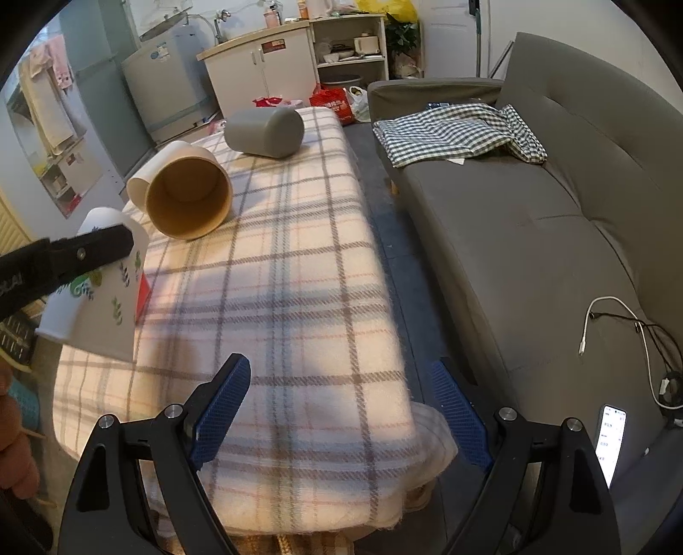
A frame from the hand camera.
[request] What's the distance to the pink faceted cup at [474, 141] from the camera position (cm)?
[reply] not in frame
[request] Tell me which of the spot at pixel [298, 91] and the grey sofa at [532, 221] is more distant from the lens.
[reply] the spot at pixel [298, 91]
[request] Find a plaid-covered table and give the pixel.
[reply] [277, 299]
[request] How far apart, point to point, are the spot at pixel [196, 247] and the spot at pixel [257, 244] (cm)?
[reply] 7.3 cm
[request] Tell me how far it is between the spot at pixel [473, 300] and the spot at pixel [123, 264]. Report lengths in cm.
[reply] 45.5 cm
